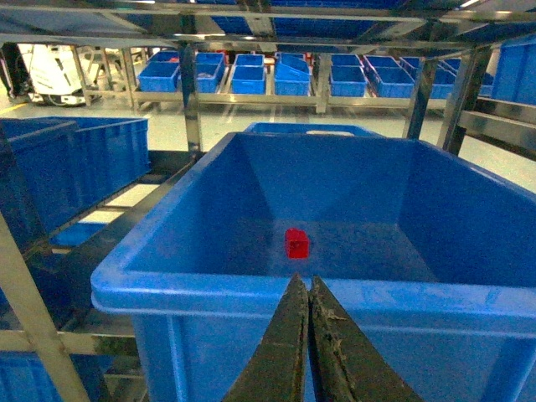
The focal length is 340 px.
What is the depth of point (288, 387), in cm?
6.0
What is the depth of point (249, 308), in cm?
17.0
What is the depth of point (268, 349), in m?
0.07
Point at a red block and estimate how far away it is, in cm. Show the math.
Position in the image: (297, 243)
Edges: (297, 228), (297, 259)
Apparent span = 259 − 228 = 31 px
Physical span ≈ 5.2 cm
Depth = focal length × physical span / apparent span = 340 × 5.2 / 31 = 57.0 cm
